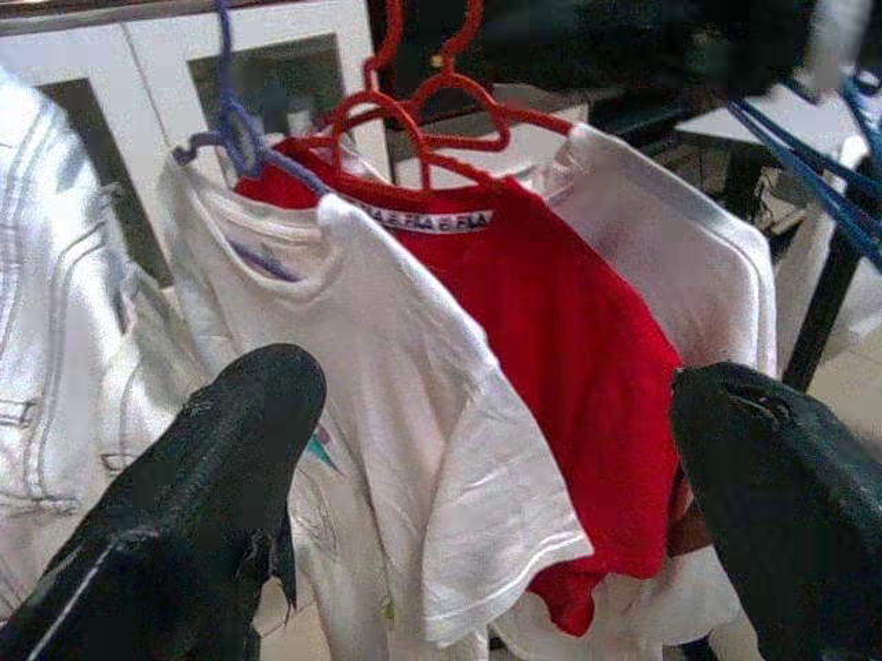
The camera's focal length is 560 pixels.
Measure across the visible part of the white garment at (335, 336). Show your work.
Actual span ≈ 30.4 cm
Opposite edges: (237, 196), (518, 595)
Span in the image = √((518 − 237)² + (595 − 196)²) = 488 px
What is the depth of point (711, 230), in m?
0.29
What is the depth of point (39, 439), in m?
0.22
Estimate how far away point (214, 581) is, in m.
0.06
